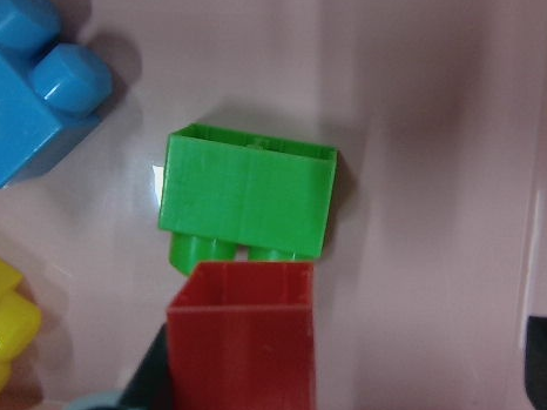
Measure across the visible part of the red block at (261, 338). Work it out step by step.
True span ≈ 3.2 cm
Edge pixels: (168, 338), (312, 338)
Span in pixels = 312 - 168 = 144 px
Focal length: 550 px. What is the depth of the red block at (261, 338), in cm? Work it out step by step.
Distance from the camera = focal length * true span / span in pixels = 550 * 3.2 / 144 = 12.2 cm
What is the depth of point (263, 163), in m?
0.20
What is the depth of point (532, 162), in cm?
23.0
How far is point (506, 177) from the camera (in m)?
0.23
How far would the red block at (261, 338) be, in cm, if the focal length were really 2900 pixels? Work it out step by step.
Distance from the camera = focal length * true span / span in pixels = 2900 * 3.2 / 144 = 64.4 cm
